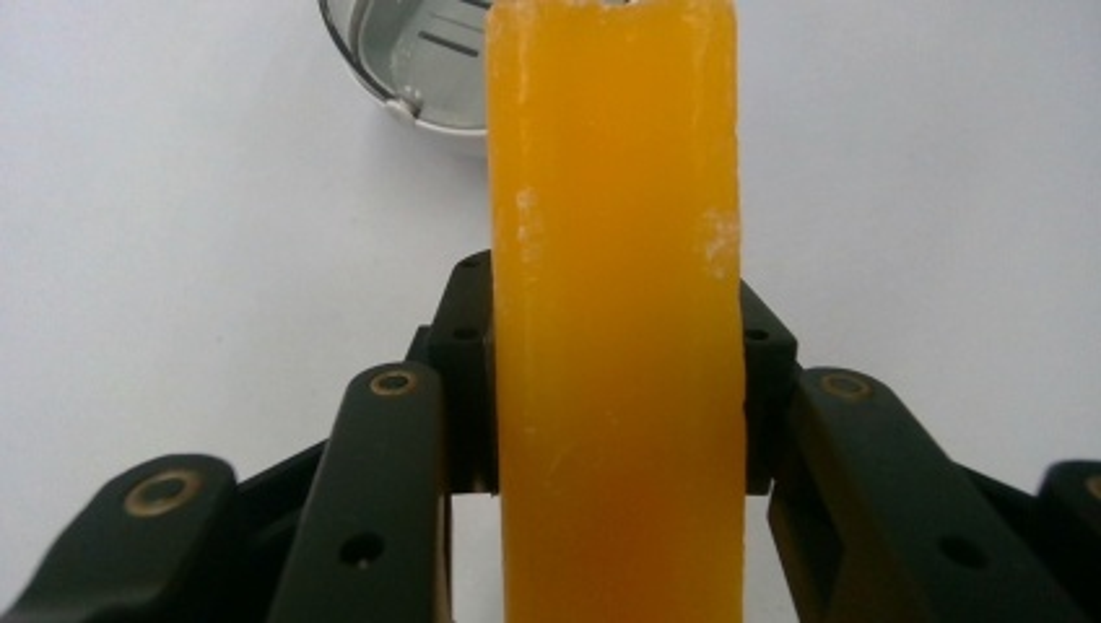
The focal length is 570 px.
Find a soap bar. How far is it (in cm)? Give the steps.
Location: (608, 71)
Endpoints: (493, 314), (737, 308)
Span in the image = √((737 − 493)² + (314 − 308)²) = 244 px
True span ≈ 3.2 cm
Distance from the camera = focal length × true span ÷ span in the image = 570 × 3.2 ÷ 244 = 7.5 cm
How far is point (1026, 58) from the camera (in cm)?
19.8
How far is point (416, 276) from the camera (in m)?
0.20
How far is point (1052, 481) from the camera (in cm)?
6.0
